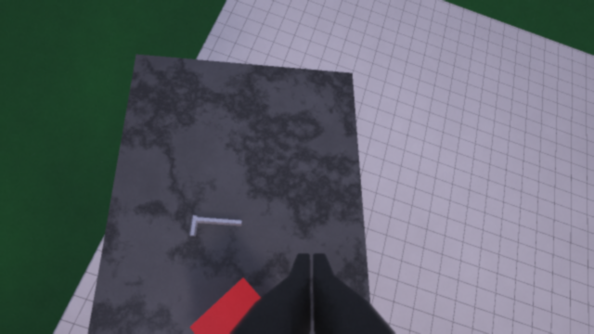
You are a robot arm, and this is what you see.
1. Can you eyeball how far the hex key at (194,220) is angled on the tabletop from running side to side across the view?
2°
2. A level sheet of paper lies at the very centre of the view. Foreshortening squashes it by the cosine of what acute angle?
24°
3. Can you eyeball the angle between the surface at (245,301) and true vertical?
90°
